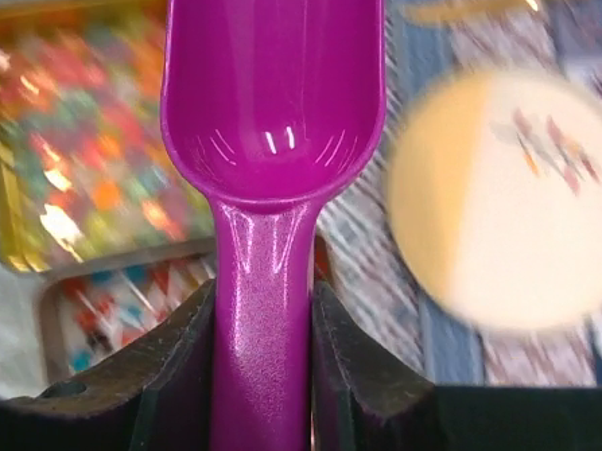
depth difference (the scoop at 274,55 farther than the spot at 131,409) (inches): 3.7
the gummies at 85,164 depth value (inches): 14.2
d(the scoop at 274,55, the gummies at 85,164) (inches): 9.7
range the spot at 89,46 to the spot at 131,409 (inches): 14.4
